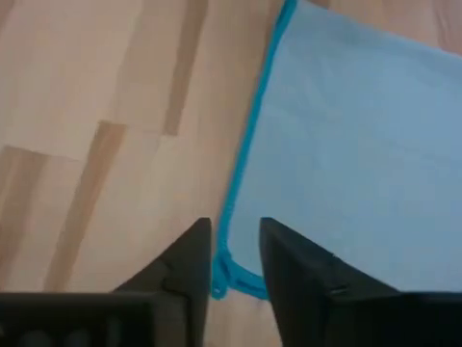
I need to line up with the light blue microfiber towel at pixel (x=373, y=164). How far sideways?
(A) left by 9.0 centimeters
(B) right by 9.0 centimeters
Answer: B
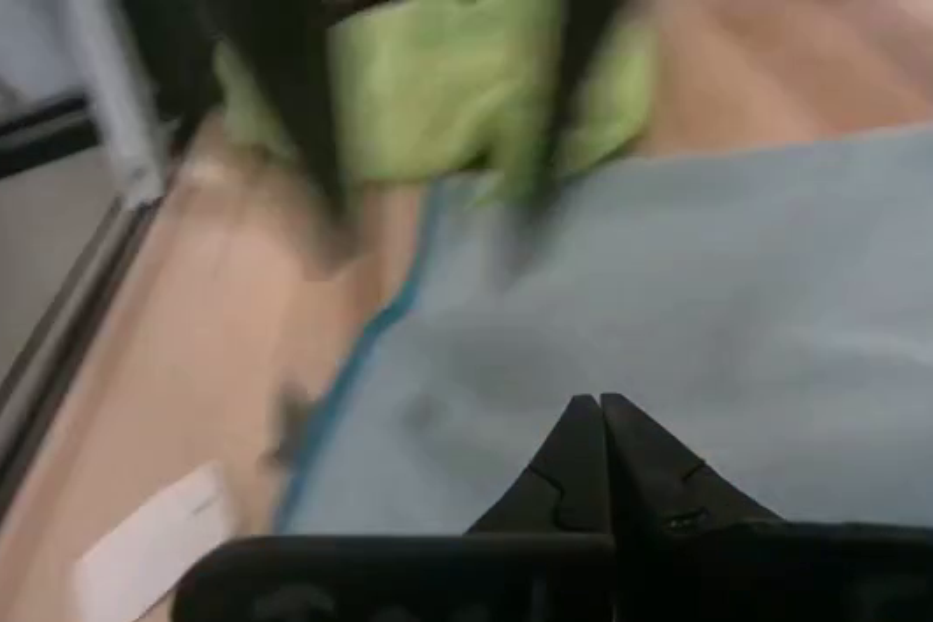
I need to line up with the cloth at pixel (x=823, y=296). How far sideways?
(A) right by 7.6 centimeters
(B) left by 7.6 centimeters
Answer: A
